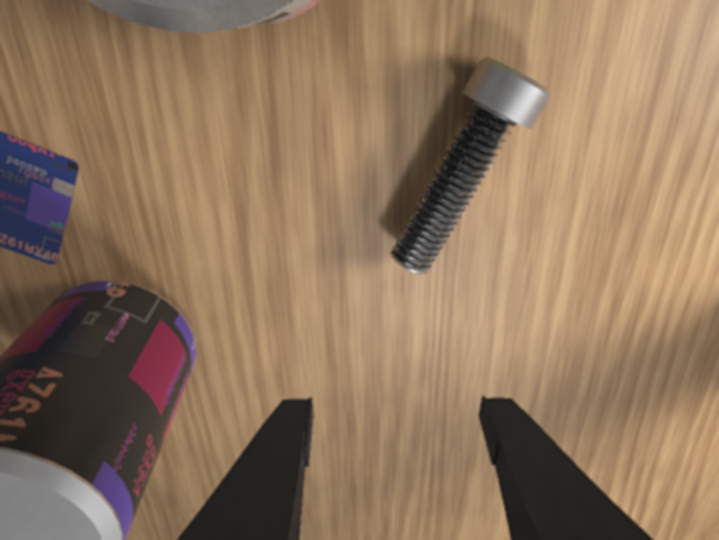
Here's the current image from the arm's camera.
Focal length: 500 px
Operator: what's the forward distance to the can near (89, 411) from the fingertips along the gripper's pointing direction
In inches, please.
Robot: 1.1
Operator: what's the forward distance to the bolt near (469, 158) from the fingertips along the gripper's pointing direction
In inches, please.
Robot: 4.0
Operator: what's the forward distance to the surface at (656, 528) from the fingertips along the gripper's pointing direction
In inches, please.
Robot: 4.2
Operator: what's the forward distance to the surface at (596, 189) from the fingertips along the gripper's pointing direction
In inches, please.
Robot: 4.9
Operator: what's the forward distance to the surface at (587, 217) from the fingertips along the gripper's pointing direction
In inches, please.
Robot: 4.8
